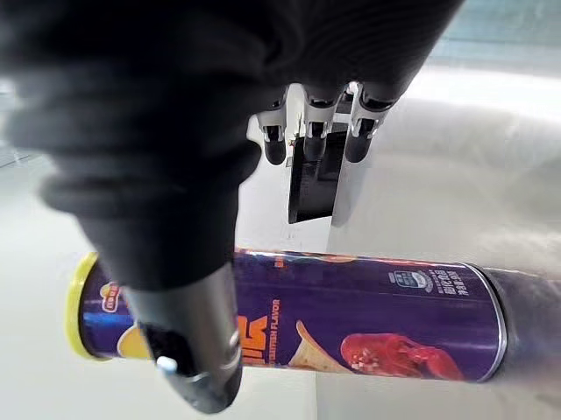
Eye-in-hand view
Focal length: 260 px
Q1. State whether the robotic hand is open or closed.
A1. The hand is open.

Q2. Now determine: pixel (x=531, y=309) or pixel (x=52, y=76), which is farther from the camera? Reply in plain English.
A2. The more distant is pixel (x=531, y=309).

Q3. The can at (x=351, y=319) from pixel (x=52, y=76), distance (centimetres)? Reply in plain English.
A3. My estimate is 11.4 centimetres.

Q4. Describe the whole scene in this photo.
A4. A black and silver robotic hand hovers over a purple snack canister lying on its side on a pale, shiny surface. The canister has a yellow lid at one end and pictures of a chip and a red crayfish on its label. One blurry finger of the hand is close to the camera, and several smaller fingertips show near the top.

Q5. Can you tell how far the can at (x=351, y=319) is from the camera (centimetres)? Reply in plain English.
A5. Roughly 11.0 centimetres from the viewpoint.

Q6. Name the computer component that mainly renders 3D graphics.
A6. The graphics processing unit (GPU)

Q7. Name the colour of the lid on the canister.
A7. Yellow

